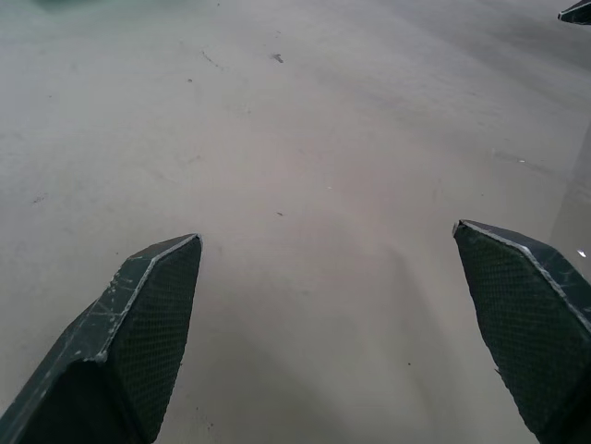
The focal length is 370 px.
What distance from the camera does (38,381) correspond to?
0.05m

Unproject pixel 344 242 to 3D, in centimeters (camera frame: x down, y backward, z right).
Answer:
(0.7, -12.9, 1.7)

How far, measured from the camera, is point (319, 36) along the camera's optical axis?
215 millimetres

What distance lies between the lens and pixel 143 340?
6.7 cm

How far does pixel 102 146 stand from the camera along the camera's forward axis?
0.14m

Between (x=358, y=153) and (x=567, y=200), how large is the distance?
0.307 feet

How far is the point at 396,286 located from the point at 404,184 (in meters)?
0.05

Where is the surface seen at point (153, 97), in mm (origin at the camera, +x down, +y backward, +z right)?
(-56, -160, -62)

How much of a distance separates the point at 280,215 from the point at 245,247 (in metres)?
0.02

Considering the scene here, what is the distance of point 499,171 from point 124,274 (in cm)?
15.8

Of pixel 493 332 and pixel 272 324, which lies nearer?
pixel 493 332

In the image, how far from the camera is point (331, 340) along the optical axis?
0.11 metres

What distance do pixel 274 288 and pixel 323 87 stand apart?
11.4cm

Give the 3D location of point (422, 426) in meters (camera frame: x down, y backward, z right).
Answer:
(0.054, -0.096, 0.034)

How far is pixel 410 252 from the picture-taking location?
129 mm

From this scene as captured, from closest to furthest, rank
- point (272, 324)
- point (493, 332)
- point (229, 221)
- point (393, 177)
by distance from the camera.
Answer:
1. point (493, 332)
2. point (272, 324)
3. point (229, 221)
4. point (393, 177)

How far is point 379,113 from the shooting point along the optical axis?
0.18 m

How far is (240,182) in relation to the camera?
5.46 inches

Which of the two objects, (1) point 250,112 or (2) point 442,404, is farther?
(1) point 250,112

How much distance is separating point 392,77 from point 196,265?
15.8 cm

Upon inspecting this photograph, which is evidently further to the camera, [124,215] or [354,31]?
[354,31]

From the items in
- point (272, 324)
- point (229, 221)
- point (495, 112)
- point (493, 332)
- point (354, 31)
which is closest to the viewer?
point (493, 332)

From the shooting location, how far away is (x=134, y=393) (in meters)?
0.06
